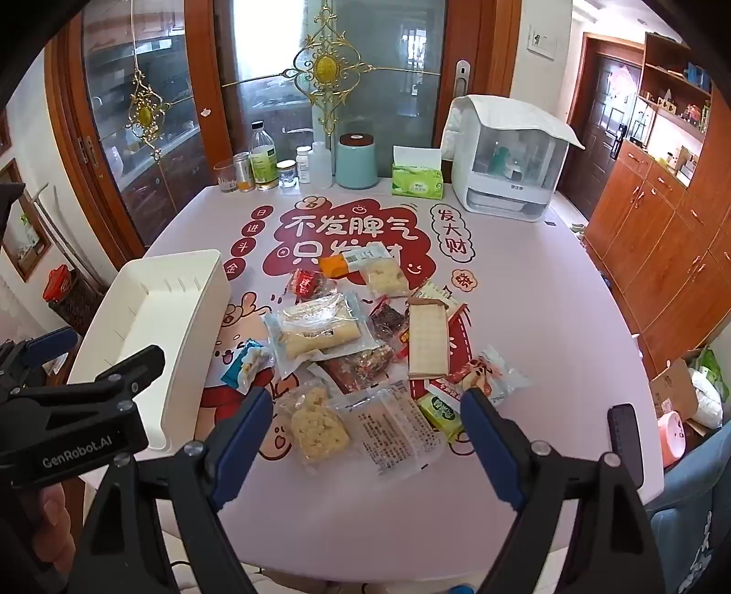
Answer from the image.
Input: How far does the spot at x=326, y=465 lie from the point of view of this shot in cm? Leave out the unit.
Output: 29.1
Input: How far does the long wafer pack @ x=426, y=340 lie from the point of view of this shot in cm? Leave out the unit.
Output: 38.3
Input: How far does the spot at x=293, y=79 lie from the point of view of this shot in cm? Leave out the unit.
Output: 52.0
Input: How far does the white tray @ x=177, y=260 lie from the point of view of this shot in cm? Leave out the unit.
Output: 40.0
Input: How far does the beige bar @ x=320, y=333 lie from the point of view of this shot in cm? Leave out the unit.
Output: 35.7
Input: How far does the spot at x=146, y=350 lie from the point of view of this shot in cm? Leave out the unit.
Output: 11.5
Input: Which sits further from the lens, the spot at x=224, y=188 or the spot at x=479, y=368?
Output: spot at x=224, y=188
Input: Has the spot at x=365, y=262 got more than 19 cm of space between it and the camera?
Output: Yes.
